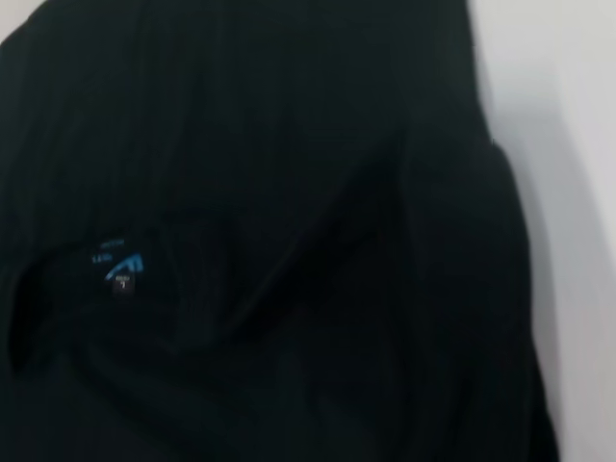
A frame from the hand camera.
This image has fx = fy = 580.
Question: Which is farther out, the point at (110, 216) or the point at (299, 183)?
Answer: The point at (110, 216).

Question: I'm wondering how far the point at (528, 135) is from the point at (40, 443). Roughly is fine.
Answer: 32 centimetres

Question: Compute the depth difference, the point at (299, 29) minus the point at (477, 34). Roughly is fine.
Answer: It's 7 centimetres farther away.

Question: How far away from the viewer does the point at (40, 443) sit? Roughly is fine.
Answer: Somewhere near 35 centimetres.

Question: What distance is the point at (527, 83) from the camera at? Roughly is fine.
Answer: Around 27 centimetres.

